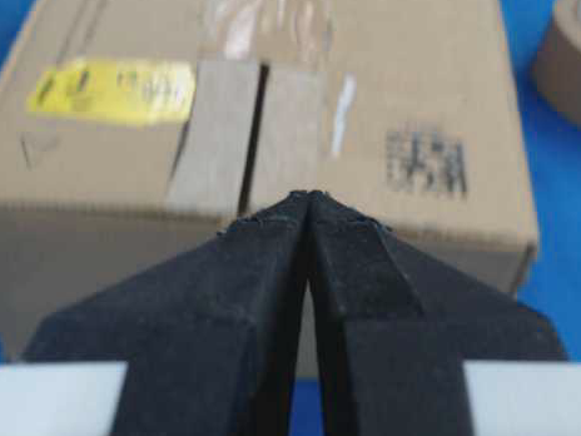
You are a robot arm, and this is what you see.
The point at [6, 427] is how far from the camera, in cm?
6.2 centimeters
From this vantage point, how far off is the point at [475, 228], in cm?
18.0 centimeters
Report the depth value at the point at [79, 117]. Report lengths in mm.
196 millimeters
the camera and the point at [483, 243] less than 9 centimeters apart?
No
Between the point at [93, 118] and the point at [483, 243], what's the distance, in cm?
9.8 centimeters
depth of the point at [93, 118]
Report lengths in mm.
196 millimeters
